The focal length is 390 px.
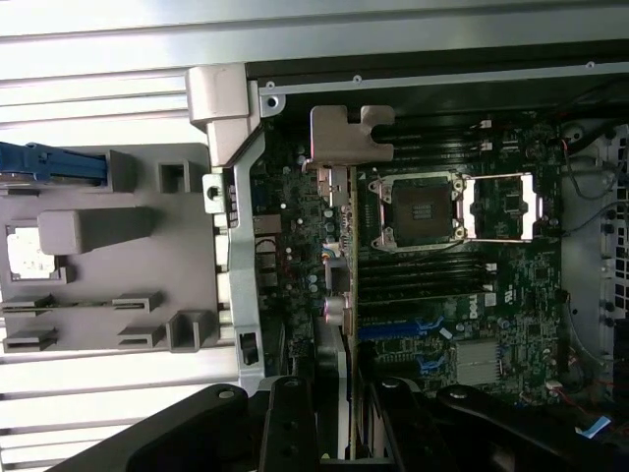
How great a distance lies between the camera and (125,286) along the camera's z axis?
1.291ft

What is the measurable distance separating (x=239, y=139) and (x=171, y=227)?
19.7cm

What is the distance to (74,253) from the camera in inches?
9.84

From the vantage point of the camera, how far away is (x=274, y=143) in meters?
0.368

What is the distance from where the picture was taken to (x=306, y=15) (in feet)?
1.224

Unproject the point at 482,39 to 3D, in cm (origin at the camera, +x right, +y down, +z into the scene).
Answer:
(16.7, -19.9, 37.9)

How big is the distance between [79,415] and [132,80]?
35.6cm

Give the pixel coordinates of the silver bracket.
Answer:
[350, 134]

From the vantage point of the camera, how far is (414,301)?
388 mm

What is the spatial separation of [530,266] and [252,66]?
0.332 metres

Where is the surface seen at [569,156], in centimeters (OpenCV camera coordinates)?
(26.1, -8.6, 39.1)

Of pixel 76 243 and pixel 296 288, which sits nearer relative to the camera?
pixel 76 243

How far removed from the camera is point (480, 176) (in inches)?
14.52

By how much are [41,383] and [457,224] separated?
0.465 m

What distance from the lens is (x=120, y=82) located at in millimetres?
376

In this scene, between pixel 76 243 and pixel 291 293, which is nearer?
pixel 76 243

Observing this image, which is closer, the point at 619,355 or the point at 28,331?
the point at 619,355

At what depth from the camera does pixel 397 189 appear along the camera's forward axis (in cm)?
37.2
